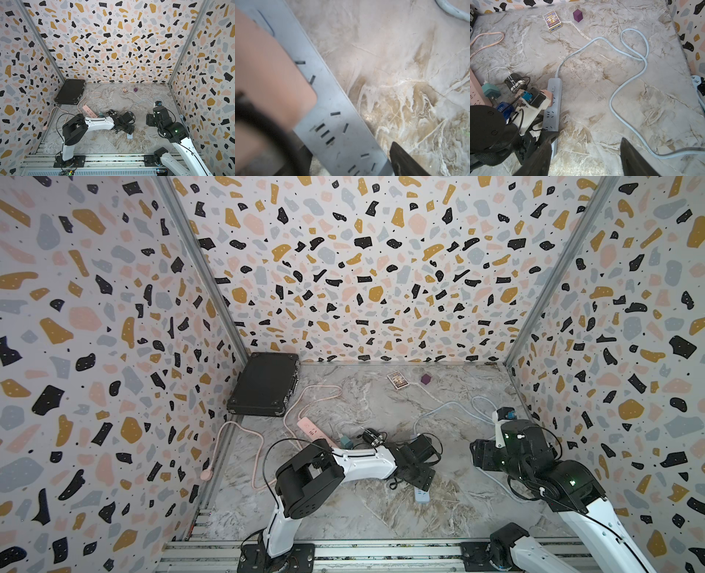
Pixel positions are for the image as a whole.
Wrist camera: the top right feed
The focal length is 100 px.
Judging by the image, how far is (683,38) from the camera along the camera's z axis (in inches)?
15.83

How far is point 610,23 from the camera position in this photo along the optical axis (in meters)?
0.42

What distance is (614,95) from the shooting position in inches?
13.11

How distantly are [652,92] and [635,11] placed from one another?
13.34 inches

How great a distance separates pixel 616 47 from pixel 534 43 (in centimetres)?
34.7

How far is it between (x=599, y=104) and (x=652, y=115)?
0.16 metres

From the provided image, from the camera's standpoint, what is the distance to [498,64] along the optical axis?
41.8 centimetres

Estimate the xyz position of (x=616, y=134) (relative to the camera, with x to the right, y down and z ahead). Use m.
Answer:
(0.087, 0.130, 0.300)

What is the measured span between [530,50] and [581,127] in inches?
14.41

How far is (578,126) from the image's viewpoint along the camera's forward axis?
0.32 m

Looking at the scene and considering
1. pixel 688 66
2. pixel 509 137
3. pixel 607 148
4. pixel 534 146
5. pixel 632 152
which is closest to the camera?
pixel 632 152

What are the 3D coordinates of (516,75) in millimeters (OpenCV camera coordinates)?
(-263, -44, 363)

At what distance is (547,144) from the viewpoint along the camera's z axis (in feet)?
0.28

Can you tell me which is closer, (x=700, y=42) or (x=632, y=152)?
(x=632, y=152)

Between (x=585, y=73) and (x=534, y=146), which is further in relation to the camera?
(x=585, y=73)

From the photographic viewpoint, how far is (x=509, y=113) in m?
0.33

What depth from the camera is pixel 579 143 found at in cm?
30.3
